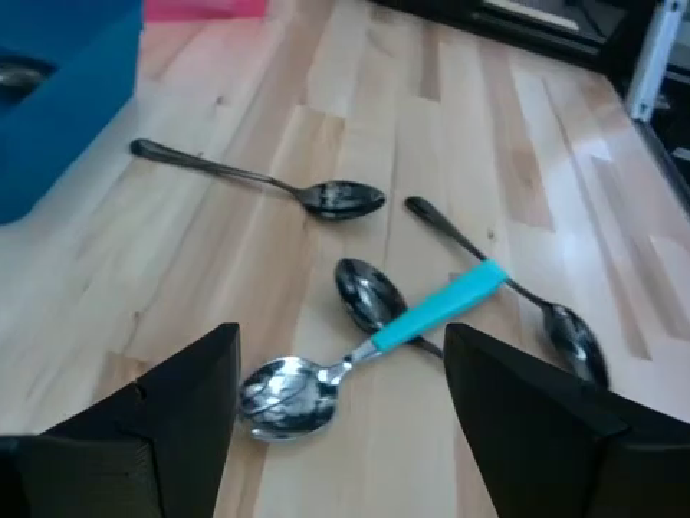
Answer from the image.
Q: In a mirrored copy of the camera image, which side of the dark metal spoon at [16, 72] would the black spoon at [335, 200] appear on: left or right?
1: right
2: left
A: 2
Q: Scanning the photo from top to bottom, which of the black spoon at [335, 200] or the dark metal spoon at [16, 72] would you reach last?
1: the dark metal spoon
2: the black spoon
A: 2
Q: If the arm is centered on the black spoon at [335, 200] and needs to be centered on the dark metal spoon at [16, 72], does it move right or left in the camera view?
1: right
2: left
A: 2
